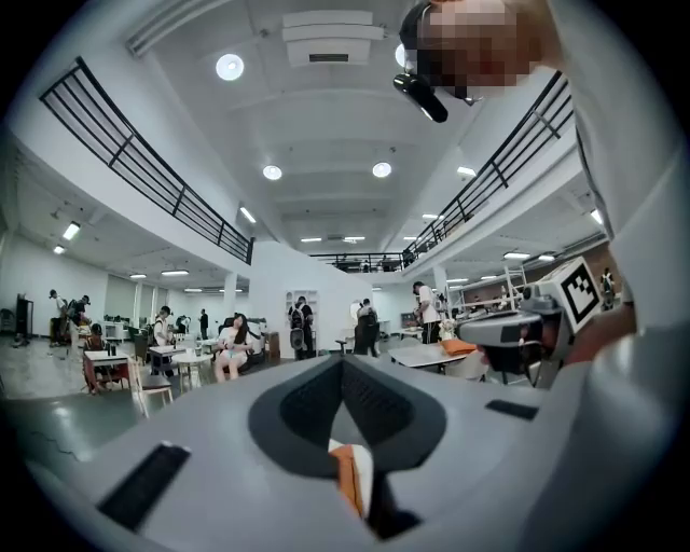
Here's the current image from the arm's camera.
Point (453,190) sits 5.31 m from the camera.
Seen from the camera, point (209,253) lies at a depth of 3.13 m.
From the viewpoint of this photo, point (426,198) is 5.97 m away.
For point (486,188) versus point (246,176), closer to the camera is point (486,188).
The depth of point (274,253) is 5.14 m.
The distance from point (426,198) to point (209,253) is 7.61 m.
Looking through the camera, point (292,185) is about 5.73 m away.
